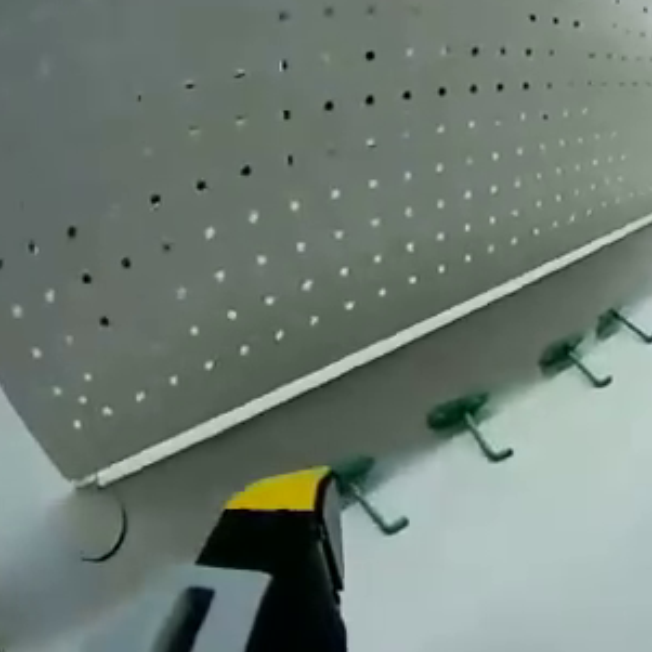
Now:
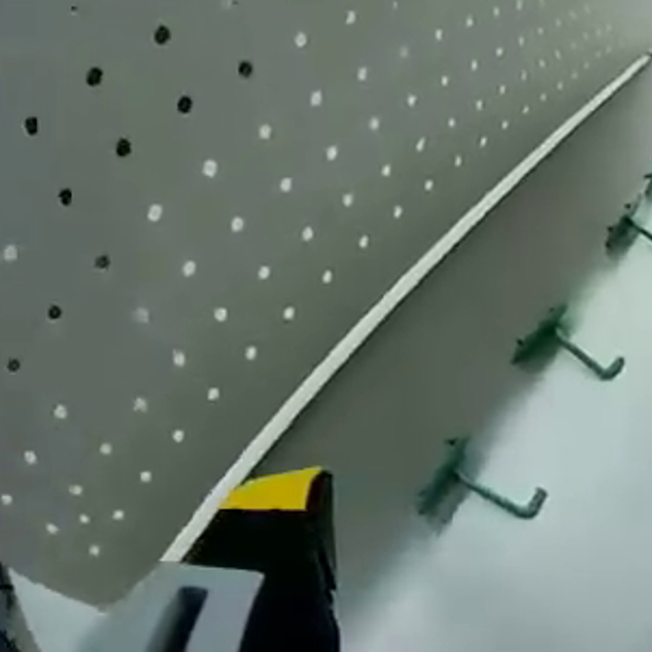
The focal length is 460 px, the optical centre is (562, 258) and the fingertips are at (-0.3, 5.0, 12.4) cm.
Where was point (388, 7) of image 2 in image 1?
[402, 137]
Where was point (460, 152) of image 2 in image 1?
[444, 262]
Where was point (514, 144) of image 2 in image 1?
[498, 267]
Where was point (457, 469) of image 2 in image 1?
[353, 481]
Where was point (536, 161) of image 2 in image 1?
[514, 288]
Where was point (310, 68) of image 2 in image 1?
[335, 171]
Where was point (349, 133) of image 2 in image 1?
[355, 224]
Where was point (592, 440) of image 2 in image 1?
[462, 499]
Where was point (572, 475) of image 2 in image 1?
[440, 519]
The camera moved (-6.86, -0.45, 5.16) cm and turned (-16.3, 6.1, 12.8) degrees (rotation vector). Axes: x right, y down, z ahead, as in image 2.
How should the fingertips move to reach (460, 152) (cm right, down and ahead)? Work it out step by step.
Match in image 1: (444, 262)
Lens distortion: small
Corrected for the turn = (444, 262) rotated by (16.3, -6.1, -12.8) degrees = (375, 161)
Parallax in x = 375 − 460 = -85 px
Pixels from centre = 375 − 562 = -187 px
Depth = (focal length × move right − pixels from centre × move ahead) / parallax = (460 × (-6.86) − (-187) × 5.16) / (-85) = (-3155.6 − (-964.92)) / (-85) = -2190.68 / (-85) = 25.8 cm
Right of the camera ≈ -6.0 cm
Down from the camera ≈ -6.2 cm
Offset = (right, down, depth) − fingertips = (-6.0, -6.2, 25.8) − (-0.3, 5.0, 12.4) = (-5.7, -11.2, 13.4) cm
Between the fingers? no
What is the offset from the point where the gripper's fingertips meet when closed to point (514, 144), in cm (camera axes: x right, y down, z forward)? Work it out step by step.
Match in image 1: (498, 267)
Lens distortion: small
Corrected for the turn = (498, 267) rotated by (16.3, -6.1, -12.8) degrees = (433, 154)
Parallax in x = 433 − 514 = -81 px
Pixels from centre = 433 − 562 = -129 px
Depth = (focal length × move right − pixels from centre × move ahead) / parallax = (460 × (-6.86) − (-129) × 5.16) / (-81) = (-3155.6 − (-665.64)) / (-81) = -2489.96 / (-81) = 30.7 cm
Right of the camera ≈ -3.3 cm
Down from the camera ≈ -7.9 cm
Offset = (right, down, depth) − fingertips = (-3.3, -7.9, 30.7) − (-0.3, 5.0, 12.4) = (-3.0, -12.9, 18.3) cm
Between the fingers? no
